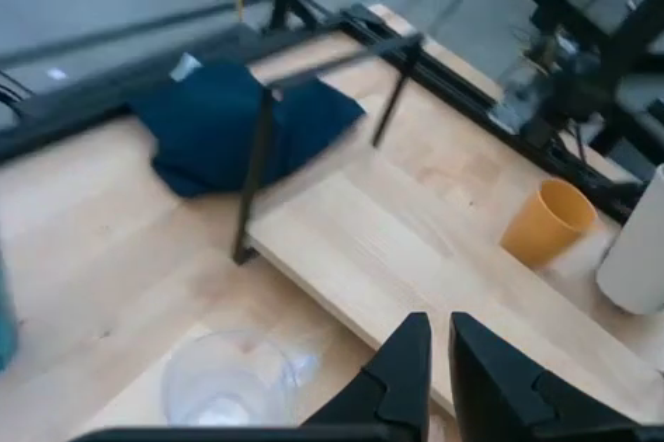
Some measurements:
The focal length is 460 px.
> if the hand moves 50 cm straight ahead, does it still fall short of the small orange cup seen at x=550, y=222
No
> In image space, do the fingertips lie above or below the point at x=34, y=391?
Above
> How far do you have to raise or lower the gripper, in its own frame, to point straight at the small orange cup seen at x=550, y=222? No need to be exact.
Down: 3 in
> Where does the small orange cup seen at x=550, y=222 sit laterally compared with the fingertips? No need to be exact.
Right: 6 in
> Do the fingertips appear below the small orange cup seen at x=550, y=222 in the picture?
Yes
